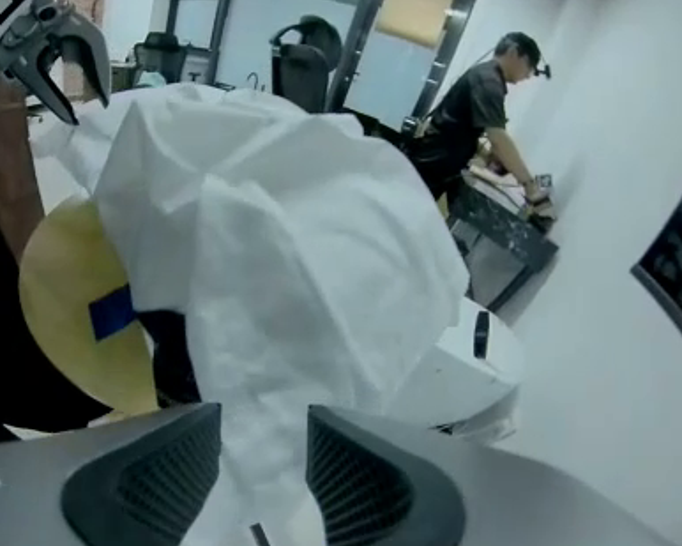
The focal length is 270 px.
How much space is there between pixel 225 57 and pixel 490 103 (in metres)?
3.025

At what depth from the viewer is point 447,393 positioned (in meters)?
0.883

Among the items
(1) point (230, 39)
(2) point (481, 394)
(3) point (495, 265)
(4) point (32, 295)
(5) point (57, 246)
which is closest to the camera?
(4) point (32, 295)

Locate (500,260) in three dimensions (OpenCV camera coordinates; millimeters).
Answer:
(921, -70, 1509)

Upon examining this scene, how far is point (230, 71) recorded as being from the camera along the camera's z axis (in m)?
2.544

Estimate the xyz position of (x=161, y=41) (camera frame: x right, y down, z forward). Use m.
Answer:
(-1.472, -2.180, 1.608)

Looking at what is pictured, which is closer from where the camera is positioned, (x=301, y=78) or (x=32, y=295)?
(x=32, y=295)

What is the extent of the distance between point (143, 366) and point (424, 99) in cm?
290.1

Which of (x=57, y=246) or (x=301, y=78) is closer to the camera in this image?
(x=57, y=246)

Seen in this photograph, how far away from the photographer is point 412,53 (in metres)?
2.135

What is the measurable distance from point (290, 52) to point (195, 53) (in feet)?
10.574

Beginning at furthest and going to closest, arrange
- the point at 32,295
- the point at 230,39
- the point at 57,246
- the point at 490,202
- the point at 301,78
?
the point at 230,39
the point at 490,202
the point at 301,78
the point at 57,246
the point at 32,295

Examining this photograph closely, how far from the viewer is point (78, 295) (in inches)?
8.69

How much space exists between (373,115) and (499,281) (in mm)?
2006

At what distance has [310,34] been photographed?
0.699m

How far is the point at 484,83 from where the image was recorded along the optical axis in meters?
1.064

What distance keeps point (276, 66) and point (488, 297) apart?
1477mm

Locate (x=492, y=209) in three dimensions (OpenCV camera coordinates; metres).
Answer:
(0.643, -0.261, 1.102)

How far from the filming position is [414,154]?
56.95 inches

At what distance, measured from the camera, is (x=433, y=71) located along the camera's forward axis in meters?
2.163

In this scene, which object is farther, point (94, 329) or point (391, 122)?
point (391, 122)

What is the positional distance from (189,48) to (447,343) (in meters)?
4.123

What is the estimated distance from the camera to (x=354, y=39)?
2152 millimetres
